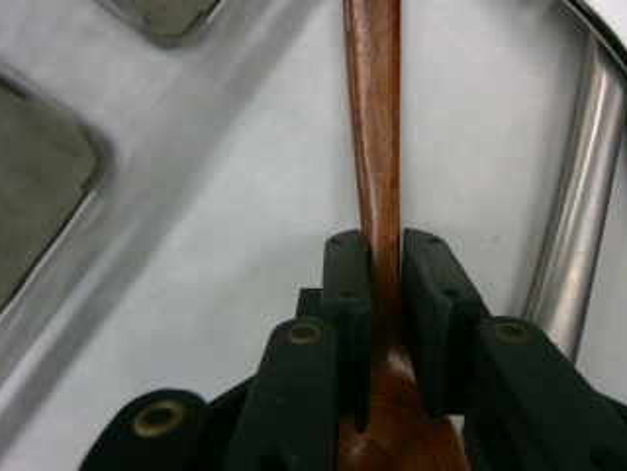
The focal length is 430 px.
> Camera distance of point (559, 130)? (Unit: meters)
0.110 meters
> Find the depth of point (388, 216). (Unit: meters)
0.091 meters
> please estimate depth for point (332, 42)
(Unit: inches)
4.6 inches
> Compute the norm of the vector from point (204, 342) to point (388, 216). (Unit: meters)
0.060 meters
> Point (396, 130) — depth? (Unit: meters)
0.095 meters
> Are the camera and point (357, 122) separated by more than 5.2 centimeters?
yes
